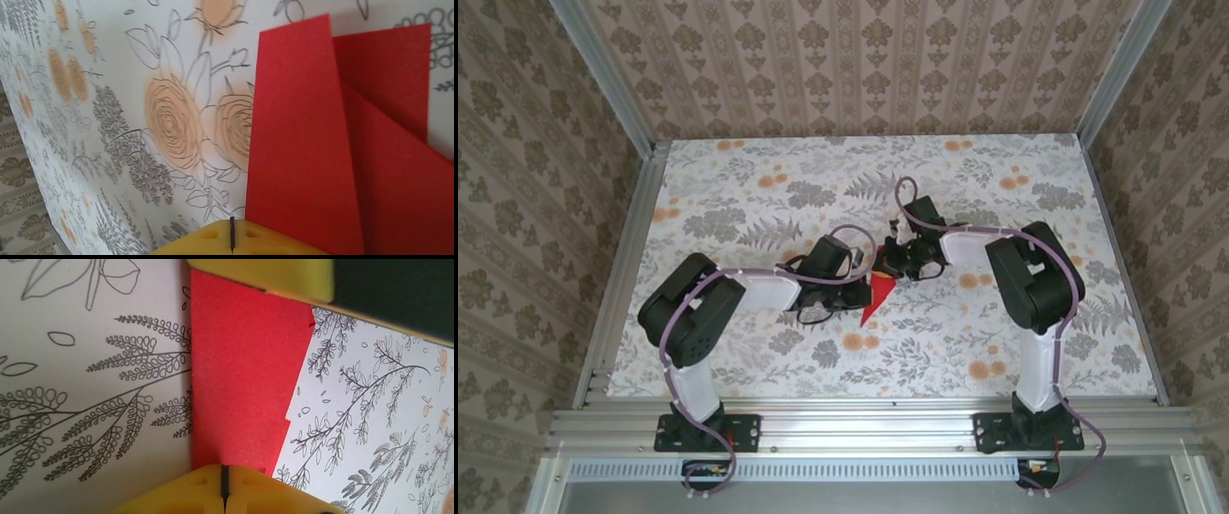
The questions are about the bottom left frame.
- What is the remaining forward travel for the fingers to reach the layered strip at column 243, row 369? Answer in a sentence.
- The fingertips would draw level with the layered strip at column 243, row 369 after a forward move of 0.019 metres.
